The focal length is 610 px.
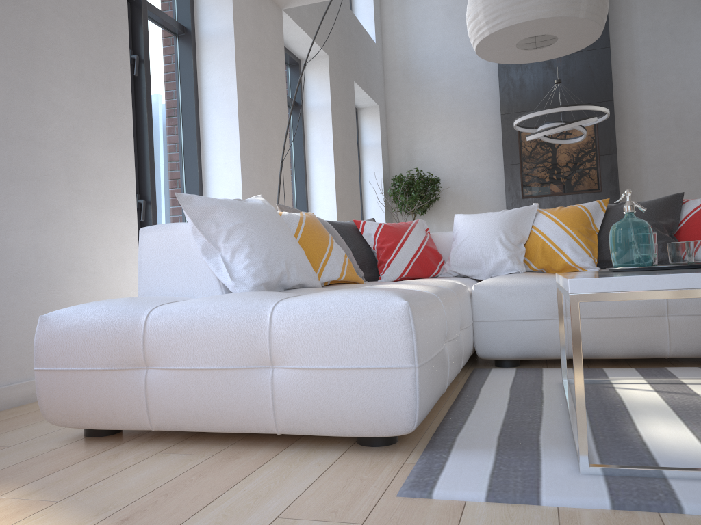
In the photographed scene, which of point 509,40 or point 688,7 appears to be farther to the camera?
point 688,7

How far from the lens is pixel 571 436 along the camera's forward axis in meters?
1.64

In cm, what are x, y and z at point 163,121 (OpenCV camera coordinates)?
(-140, -106, 455)

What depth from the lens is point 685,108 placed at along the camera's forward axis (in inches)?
326

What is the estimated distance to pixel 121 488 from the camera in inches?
57.1

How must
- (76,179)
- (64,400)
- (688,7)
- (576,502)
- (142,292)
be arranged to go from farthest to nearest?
1. (688,7)
2. (76,179)
3. (142,292)
4. (64,400)
5. (576,502)

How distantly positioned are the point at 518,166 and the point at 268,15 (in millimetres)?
4599

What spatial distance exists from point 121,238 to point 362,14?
279 inches

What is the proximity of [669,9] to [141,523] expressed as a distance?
9.50m

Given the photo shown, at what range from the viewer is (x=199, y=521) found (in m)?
1.22

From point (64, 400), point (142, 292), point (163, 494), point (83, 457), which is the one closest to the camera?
point (163, 494)

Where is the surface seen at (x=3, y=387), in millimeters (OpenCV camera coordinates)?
(-1434, 516, 2505)

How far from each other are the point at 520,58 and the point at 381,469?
2.15m

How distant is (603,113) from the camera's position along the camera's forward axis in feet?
27.2

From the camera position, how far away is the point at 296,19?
6.01 meters

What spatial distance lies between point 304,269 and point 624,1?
321 inches

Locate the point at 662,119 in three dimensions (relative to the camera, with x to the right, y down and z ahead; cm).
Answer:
(430, -198, 838)

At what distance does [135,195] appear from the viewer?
11.2 ft

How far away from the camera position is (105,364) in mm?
1840

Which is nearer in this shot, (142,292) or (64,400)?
(64,400)

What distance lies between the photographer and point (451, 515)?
119 centimetres

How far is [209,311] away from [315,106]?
5.53 metres
